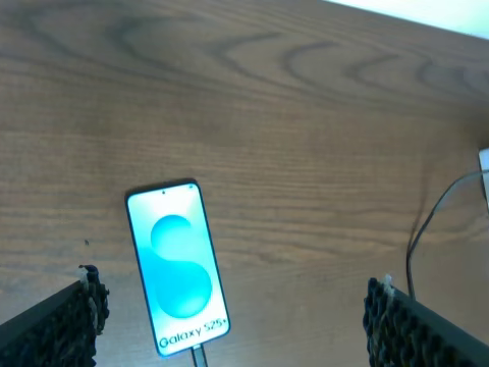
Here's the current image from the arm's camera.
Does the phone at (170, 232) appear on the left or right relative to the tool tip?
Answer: Left, judging by the image.
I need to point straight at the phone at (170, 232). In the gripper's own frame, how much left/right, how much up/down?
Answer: You'd move 6.6 centimetres to the left and 11.4 centimetres down.
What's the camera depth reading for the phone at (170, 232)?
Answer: 32.5 centimetres.
